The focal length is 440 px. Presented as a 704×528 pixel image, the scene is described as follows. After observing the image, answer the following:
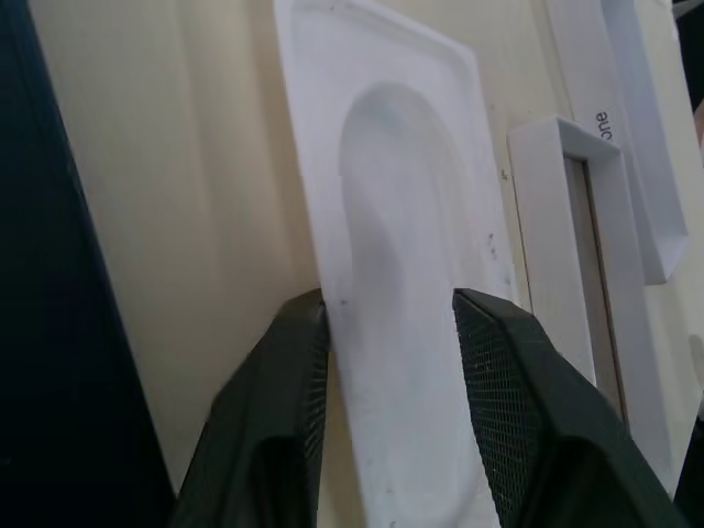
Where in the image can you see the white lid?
(647, 166)

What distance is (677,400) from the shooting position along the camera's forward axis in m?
0.33

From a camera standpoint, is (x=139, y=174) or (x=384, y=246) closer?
(x=139, y=174)

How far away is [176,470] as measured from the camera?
7.6cm

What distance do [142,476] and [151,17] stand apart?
8.8cm

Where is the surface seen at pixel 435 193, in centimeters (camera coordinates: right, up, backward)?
(2.9, 2.5, -15.2)

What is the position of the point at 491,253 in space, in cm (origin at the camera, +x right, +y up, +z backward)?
(5.6, 0.5, -17.5)

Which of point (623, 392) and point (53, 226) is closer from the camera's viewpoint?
point (53, 226)

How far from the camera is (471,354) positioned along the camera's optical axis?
0.297 feet

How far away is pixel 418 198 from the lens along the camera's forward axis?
14.4 cm

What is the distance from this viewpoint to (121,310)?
0.07 metres

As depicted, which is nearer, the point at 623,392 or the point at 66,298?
the point at 66,298

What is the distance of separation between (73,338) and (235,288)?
0.03m

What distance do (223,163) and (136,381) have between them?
0.156ft

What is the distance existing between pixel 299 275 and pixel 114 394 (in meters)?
0.04

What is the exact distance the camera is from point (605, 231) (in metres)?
0.24

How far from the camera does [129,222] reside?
78mm

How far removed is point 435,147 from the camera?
6.08 inches
